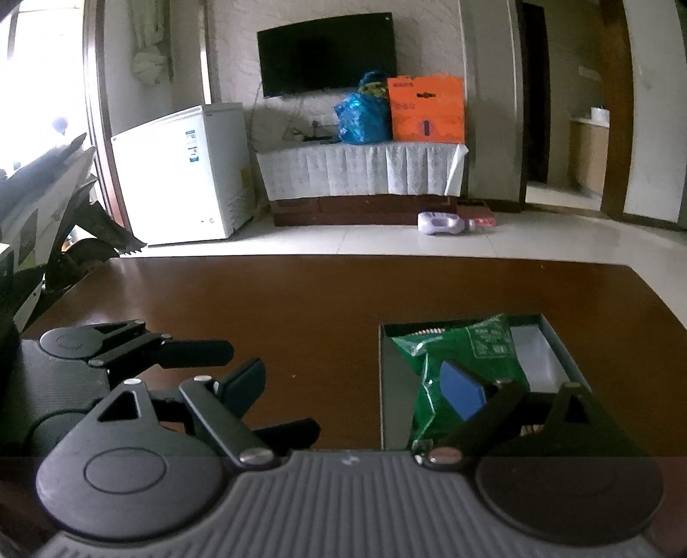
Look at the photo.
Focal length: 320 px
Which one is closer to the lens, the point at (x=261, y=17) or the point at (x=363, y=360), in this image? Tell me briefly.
The point at (x=363, y=360), I think.
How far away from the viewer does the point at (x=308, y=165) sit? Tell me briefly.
2.00 meters or so.
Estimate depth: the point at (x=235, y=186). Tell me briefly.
That's 2.25 meters.
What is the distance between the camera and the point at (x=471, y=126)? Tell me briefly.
Maybe 2.08 meters.
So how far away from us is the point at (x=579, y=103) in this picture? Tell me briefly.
About 2.83 meters from the camera.
